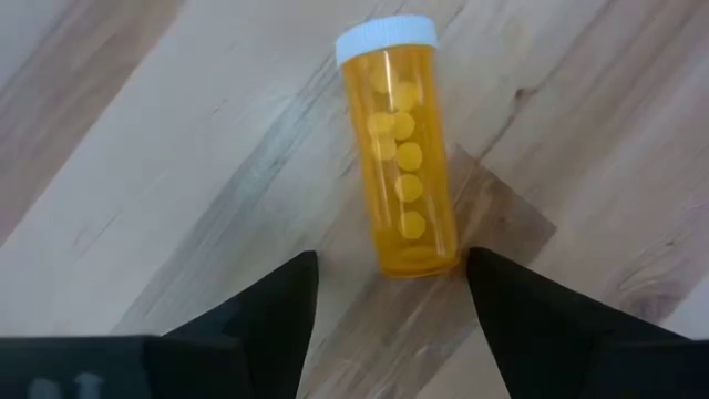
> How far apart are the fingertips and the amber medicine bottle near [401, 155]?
around 3.5 centimeters
